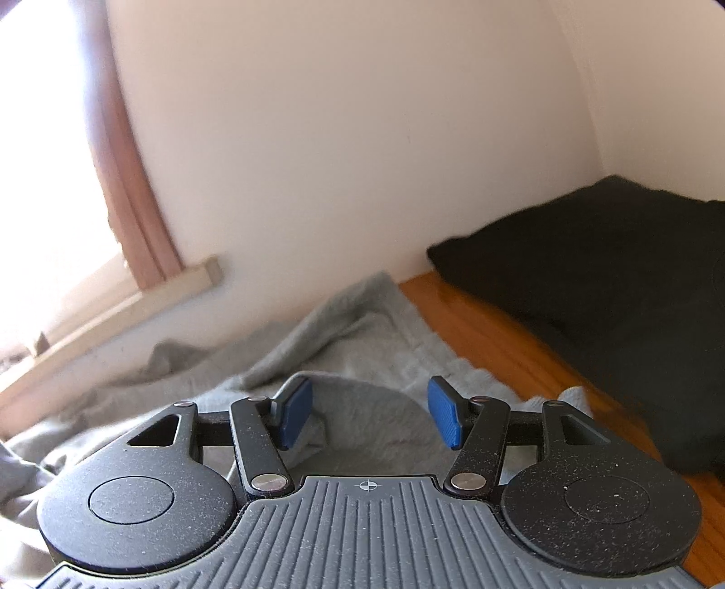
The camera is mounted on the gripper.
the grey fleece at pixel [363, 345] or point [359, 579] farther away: The grey fleece at pixel [363, 345]
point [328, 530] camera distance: 4 centimetres
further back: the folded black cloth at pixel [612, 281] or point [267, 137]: Point [267, 137]
